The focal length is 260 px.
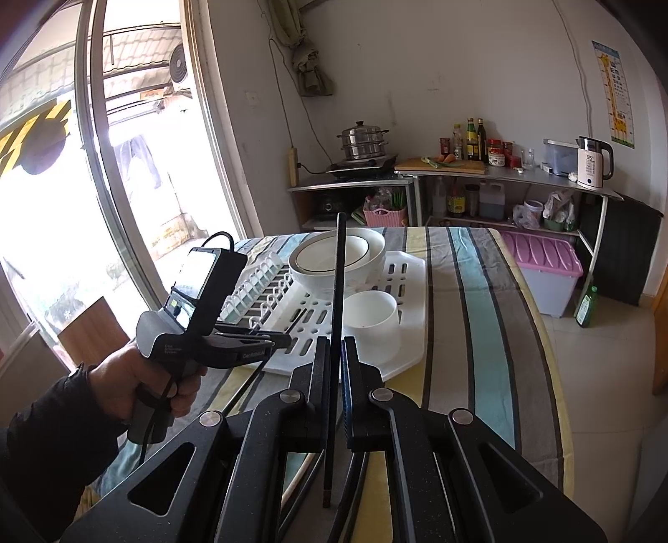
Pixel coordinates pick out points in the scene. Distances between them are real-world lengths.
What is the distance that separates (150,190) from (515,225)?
3165mm

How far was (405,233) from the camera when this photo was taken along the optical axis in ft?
1.896

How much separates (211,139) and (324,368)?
141.0cm

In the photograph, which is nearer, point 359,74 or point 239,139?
point 239,139

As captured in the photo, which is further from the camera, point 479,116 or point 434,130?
point 434,130

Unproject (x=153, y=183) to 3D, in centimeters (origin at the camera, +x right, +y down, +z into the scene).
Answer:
(-188.7, -101.9, 210.0)

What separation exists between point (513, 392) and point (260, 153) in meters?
1.427

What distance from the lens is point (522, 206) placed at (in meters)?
1.123

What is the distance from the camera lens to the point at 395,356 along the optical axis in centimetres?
28.2

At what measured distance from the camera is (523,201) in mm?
1196

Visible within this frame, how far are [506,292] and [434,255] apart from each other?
16.8 centimetres

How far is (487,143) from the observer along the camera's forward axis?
1113 millimetres

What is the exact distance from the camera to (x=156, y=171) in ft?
6.850

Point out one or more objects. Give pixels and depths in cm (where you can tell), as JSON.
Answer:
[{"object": "cup", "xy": [369, 322]}, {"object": "purple-lidded bin", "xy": [543, 267], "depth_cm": 91.4}, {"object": "green bottle", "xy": [586, 307]}, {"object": "striped cloth", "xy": [479, 317], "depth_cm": 31.7}]

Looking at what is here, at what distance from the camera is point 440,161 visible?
1107 mm

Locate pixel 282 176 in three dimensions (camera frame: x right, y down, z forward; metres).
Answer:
(-0.289, -0.603, 1.393)

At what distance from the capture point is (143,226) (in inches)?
89.50

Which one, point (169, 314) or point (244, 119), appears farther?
point (244, 119)
